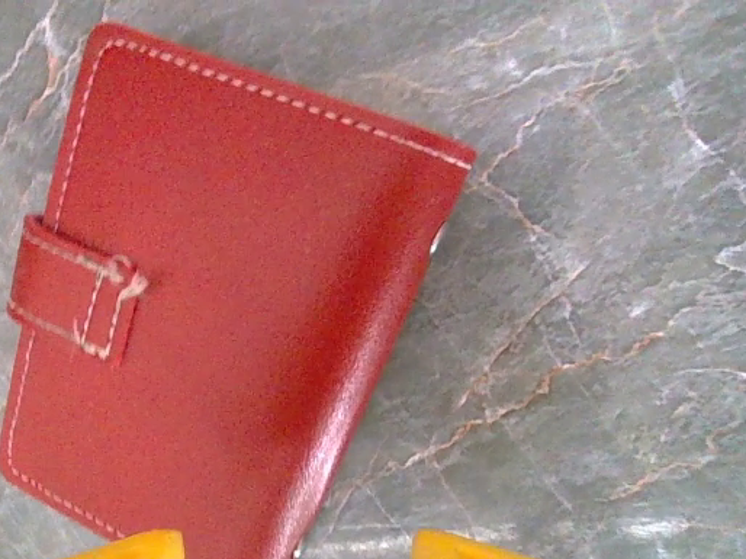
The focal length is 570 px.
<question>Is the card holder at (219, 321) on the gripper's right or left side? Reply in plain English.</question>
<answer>The card holder at (219, 321) is positioned to the gripper's left.</answer>
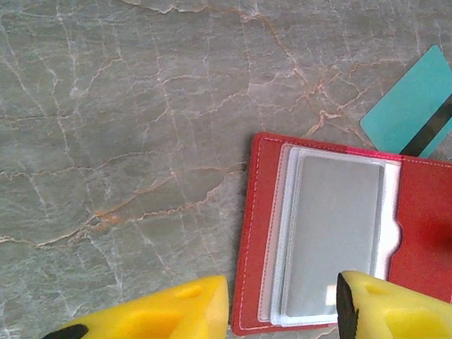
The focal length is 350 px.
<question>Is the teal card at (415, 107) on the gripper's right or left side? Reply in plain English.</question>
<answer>The teal card at (415, 107) is positioned to the gripper's right.</answer>
